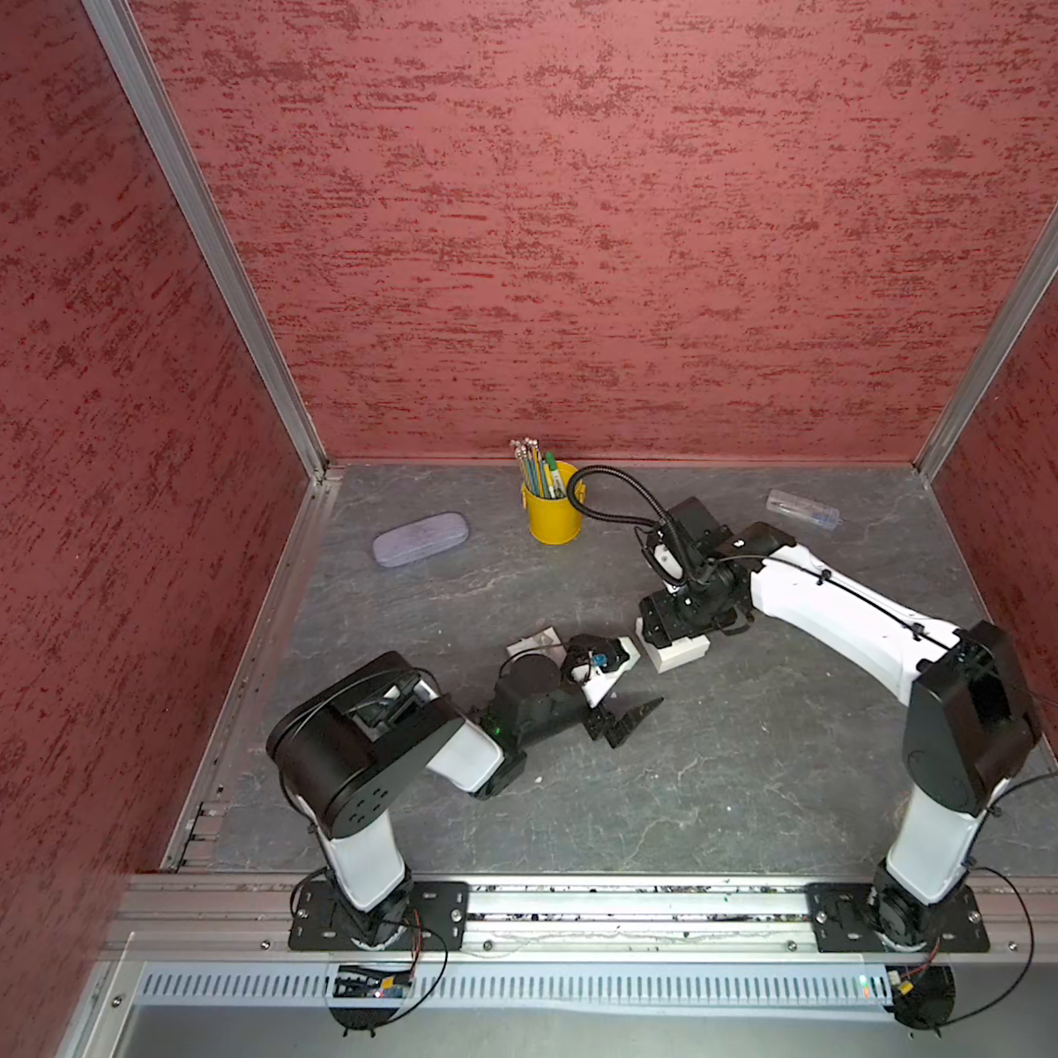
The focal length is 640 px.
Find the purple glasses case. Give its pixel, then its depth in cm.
(418, 538), 107.4 cm
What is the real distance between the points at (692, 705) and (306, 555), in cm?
71.7
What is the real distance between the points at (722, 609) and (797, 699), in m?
0.31
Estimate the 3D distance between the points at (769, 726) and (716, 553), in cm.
39.6
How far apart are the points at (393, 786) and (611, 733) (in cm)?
37.5
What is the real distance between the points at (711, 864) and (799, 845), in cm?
11.8
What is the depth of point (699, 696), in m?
0.94
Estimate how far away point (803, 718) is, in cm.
92.0
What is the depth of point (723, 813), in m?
0.84
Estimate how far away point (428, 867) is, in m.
0.79
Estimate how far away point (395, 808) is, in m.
0.84
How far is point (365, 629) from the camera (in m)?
1.01
